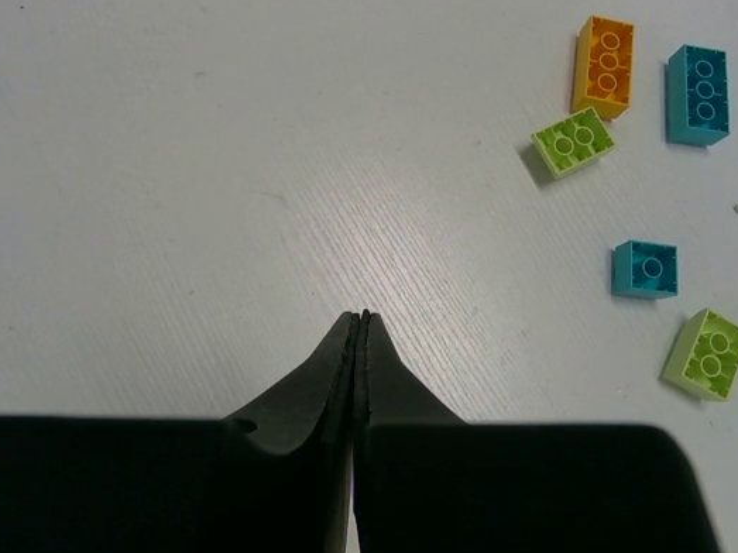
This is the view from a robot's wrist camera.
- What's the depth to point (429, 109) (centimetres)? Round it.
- approximately 37cm
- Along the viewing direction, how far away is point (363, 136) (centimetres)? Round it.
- approximately 36cm
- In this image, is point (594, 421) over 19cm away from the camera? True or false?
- true
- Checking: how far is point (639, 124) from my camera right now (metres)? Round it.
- approximately 0.38m
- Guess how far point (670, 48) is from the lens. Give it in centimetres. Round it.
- approximately 39cm
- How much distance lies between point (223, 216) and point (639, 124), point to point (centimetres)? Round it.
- approximately 29cm
